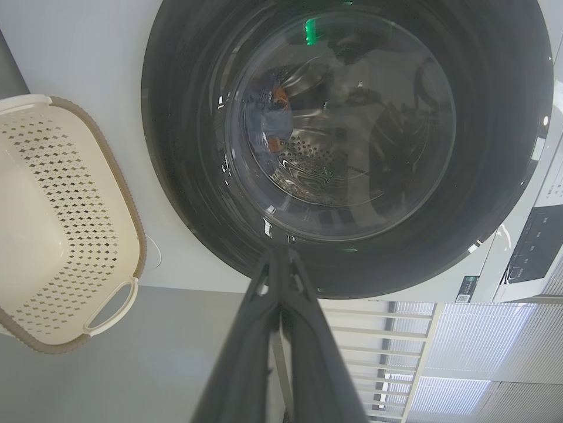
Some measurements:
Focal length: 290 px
What distance separates point (145, 238) from the camera (inches)? Reply in plain English.
The camera sees point (145, 238) at a depth of 19.3 inches.
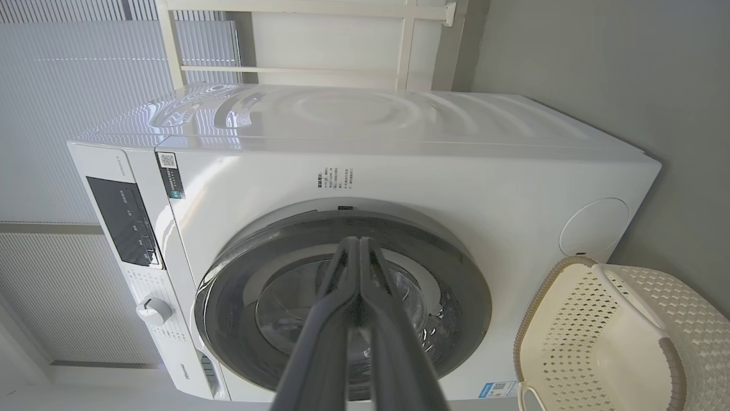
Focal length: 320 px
What distance separates point (15, 306) from the camera (inches)? Reply in plain English.
The camera sees point (15, 306) at a depth of 53.4 inches.
